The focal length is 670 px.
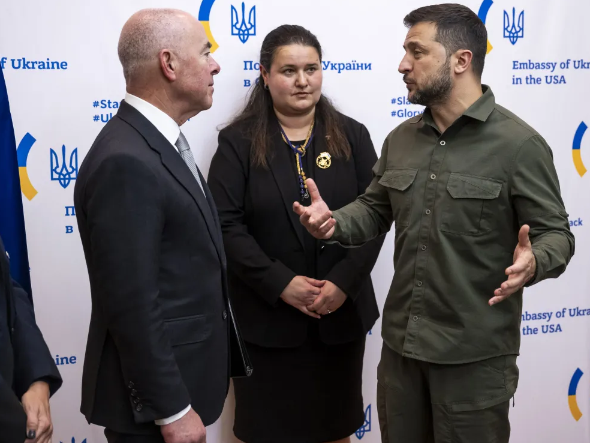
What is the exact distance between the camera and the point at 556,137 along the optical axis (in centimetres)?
317

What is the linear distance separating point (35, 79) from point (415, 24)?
4.71ft

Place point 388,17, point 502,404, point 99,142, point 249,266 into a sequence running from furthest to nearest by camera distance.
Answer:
point 388,17
point 249,266
point 502,404
point 99,142

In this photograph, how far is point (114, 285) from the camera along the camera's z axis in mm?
1457

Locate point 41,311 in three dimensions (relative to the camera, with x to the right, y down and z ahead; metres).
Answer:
(-1.00, 0.35, 2.62)

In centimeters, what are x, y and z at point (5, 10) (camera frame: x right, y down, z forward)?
(-107, -78, 247)

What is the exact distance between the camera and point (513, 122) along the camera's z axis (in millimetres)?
1900

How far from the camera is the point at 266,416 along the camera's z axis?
8.16ft

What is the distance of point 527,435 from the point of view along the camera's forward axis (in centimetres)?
325

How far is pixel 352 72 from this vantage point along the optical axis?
289 cm

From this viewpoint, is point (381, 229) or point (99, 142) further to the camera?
point (381, 229)

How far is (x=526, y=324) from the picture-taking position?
127 inches

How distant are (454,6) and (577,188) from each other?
1.58m

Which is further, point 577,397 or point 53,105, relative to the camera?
point 577,397

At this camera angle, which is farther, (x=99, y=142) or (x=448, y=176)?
(x=448, y=176)

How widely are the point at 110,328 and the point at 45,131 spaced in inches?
52.5

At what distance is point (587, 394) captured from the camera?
3.32 metres

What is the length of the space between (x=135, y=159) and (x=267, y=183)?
3.21 feet

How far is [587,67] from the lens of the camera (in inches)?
125

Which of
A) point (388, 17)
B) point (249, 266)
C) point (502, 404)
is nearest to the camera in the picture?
point (502, 404)

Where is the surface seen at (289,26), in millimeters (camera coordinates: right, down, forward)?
(-21, -717, 2471)

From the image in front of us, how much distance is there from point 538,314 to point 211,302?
2115mm

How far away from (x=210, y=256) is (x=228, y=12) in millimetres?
1433
